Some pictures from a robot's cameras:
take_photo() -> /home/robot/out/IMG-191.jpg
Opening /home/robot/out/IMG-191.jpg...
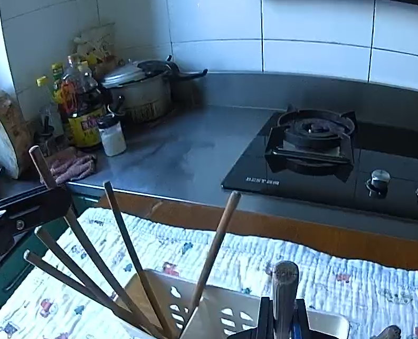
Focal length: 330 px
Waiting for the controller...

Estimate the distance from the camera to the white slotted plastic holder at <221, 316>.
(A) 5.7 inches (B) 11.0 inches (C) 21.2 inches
(B)
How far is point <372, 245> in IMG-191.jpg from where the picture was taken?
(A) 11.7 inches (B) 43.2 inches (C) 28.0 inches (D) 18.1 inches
(D)
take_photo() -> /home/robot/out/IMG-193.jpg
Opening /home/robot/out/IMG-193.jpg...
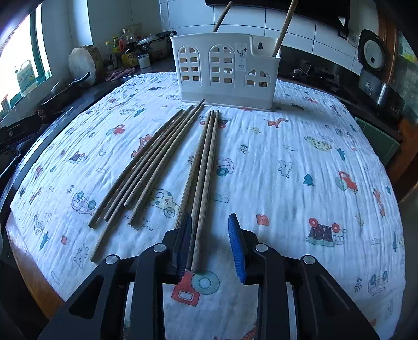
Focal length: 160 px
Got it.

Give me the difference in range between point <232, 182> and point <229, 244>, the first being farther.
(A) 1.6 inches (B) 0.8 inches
(A)
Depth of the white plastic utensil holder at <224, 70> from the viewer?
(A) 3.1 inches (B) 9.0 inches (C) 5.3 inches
(B)
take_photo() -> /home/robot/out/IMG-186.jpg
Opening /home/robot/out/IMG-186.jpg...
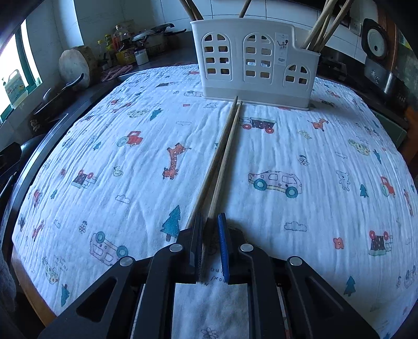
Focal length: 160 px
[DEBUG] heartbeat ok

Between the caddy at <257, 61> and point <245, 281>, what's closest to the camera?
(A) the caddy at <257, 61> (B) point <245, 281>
(B)
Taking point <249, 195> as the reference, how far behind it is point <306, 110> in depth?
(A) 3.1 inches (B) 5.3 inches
(A)
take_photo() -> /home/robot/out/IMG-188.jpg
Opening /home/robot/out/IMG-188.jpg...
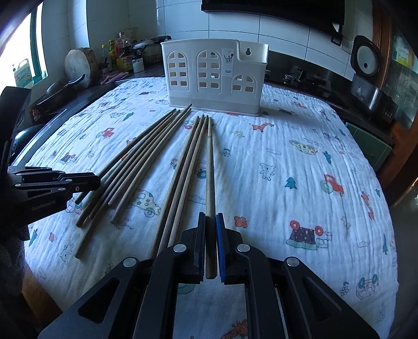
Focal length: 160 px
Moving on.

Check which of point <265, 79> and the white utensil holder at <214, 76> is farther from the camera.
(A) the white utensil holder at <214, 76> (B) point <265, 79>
(B)
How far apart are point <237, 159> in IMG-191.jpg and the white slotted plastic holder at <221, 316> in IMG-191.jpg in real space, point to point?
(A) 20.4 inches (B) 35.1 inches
(A)
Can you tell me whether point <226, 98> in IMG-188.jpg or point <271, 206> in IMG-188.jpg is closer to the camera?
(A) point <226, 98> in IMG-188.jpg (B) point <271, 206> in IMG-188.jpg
(B)
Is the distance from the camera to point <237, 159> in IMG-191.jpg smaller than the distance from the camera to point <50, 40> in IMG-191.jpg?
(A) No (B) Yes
(B)
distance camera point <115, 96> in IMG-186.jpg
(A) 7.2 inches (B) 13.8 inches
(B)
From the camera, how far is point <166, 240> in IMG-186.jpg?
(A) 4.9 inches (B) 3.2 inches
(A)
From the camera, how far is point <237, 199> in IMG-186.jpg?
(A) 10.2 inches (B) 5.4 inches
(B)
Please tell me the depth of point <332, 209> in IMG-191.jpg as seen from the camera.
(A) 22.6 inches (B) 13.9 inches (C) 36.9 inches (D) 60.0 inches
(A)
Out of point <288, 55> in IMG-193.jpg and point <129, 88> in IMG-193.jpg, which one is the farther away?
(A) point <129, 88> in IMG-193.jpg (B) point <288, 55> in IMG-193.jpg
(B)
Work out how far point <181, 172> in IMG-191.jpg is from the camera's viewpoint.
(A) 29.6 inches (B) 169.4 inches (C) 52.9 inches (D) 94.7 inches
(A)
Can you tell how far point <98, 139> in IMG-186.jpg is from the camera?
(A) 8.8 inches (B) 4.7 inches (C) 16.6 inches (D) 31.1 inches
(A)
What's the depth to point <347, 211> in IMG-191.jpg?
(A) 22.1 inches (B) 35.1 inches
(A)
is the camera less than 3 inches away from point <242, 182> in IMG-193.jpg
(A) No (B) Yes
(A)
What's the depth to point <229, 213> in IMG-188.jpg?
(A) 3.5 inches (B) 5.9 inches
(B)
